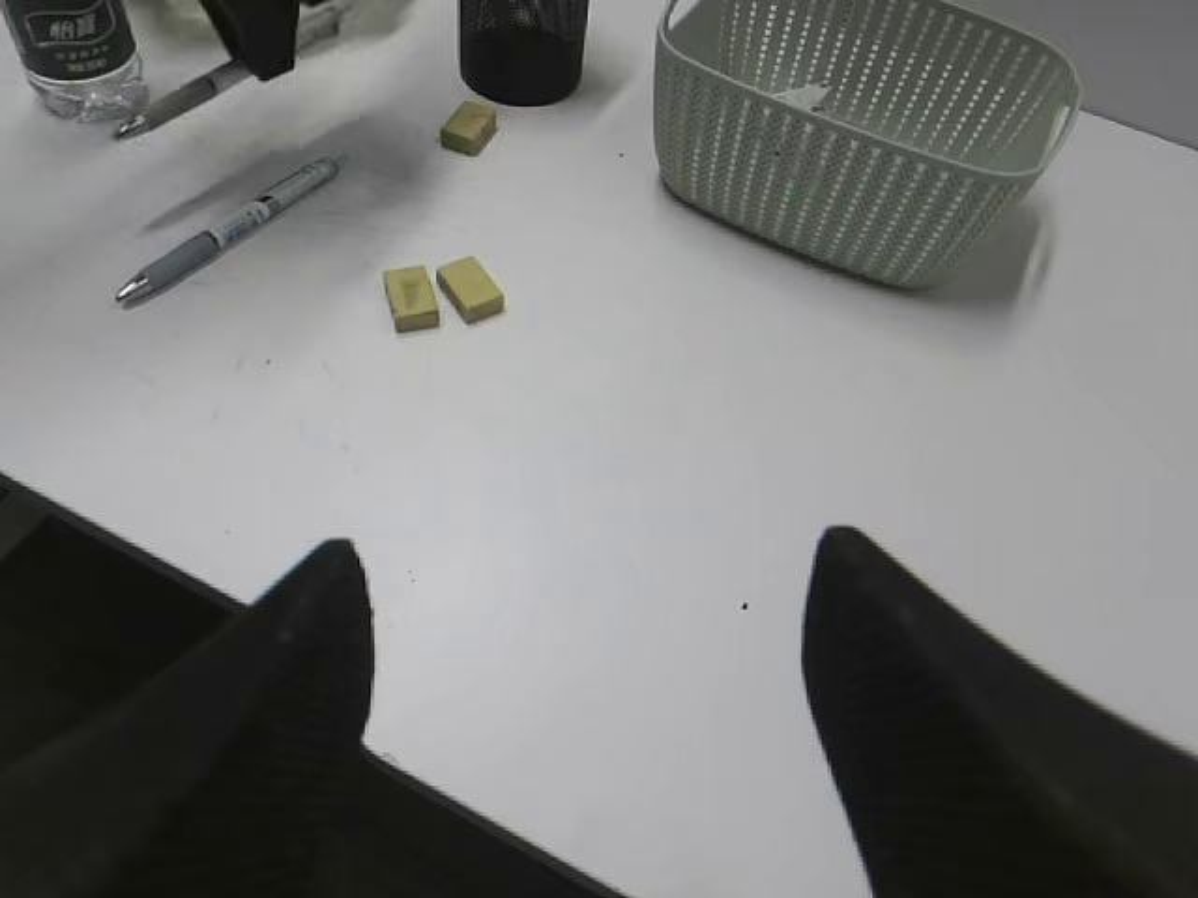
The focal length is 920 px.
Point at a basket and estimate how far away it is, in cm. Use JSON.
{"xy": [858, 131], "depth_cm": 42.9}
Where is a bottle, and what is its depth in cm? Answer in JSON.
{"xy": [77, 45], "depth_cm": 48.0}
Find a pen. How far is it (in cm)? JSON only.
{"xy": [189, 257], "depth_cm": 45.2}
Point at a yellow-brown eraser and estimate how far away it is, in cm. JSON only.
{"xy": [463, 279], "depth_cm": 45.9}
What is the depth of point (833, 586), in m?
0.110
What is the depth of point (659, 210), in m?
0.523
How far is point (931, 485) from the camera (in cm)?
42.3
